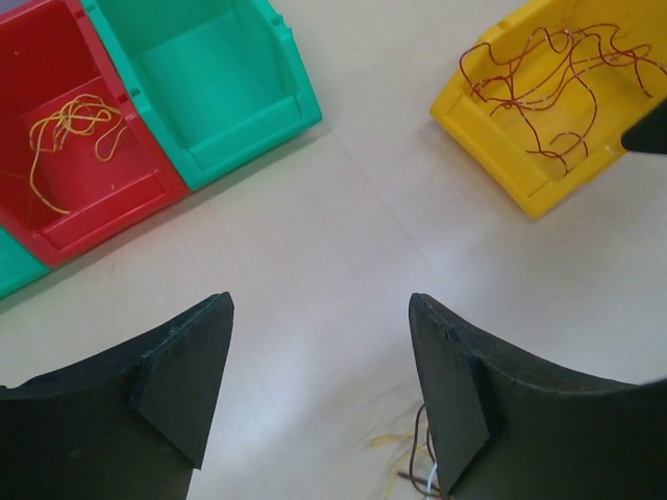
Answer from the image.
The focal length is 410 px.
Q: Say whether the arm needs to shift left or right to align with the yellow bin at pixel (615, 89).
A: right
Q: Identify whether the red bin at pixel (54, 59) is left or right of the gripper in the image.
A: left
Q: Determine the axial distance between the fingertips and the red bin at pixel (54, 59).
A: around 26.5 centimeters
